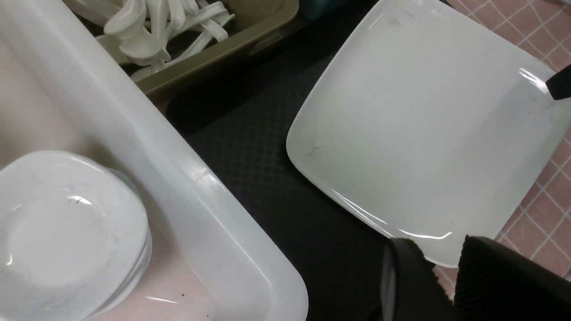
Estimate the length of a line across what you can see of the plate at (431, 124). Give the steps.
Real size ~ 28.5 cm
Edge pixels: (332, 61), (526, 191)
Apparent size = sqrt((526 - 332)**2 + (191 - 61)**2) = 234 px
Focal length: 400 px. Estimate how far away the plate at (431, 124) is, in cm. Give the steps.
Distance from the camera = focal length * real size / apparent size = 400 * 28.5 / 234 = 48.7 cm
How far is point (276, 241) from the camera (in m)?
0.40
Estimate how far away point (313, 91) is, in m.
0.47
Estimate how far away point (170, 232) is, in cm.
36.3
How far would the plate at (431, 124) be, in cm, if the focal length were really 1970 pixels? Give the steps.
Distance from the camera = focal length * real size / apparent size = 1970 * 28.5 / 234 = 239.9 cm
